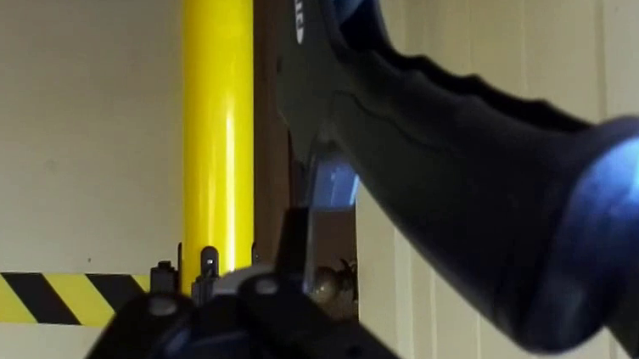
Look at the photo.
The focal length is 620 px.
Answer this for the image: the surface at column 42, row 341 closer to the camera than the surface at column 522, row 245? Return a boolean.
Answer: false
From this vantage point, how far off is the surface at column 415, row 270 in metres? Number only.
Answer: 0.740
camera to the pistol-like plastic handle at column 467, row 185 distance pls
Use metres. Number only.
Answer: 0.114
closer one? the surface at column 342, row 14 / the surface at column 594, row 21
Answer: surface at column 342, row 14
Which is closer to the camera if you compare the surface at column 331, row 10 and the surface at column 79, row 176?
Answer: surface at column 331, row 10
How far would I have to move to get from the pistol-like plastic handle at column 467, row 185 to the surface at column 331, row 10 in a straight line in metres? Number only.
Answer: 0.088
